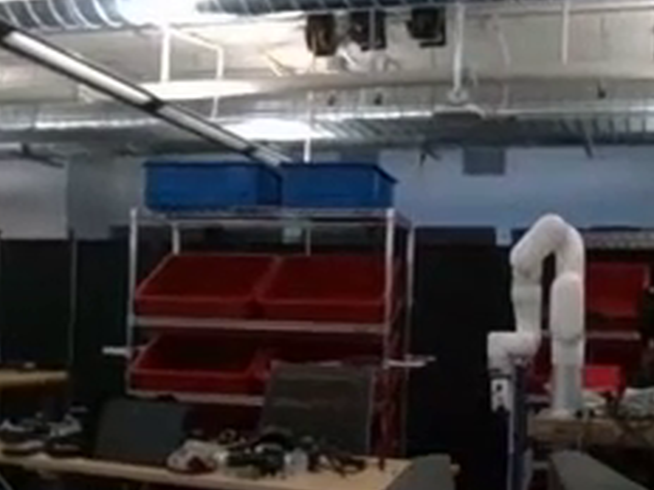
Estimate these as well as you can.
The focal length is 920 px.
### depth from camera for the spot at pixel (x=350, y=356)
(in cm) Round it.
357 cm

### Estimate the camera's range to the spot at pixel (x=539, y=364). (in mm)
2803 mm

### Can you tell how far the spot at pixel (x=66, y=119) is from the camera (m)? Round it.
5.27 m

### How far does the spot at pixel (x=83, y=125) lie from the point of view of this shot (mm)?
5257 mm

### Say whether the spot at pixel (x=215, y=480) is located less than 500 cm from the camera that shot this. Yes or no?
Yes

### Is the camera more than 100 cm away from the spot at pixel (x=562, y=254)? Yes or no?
Yes

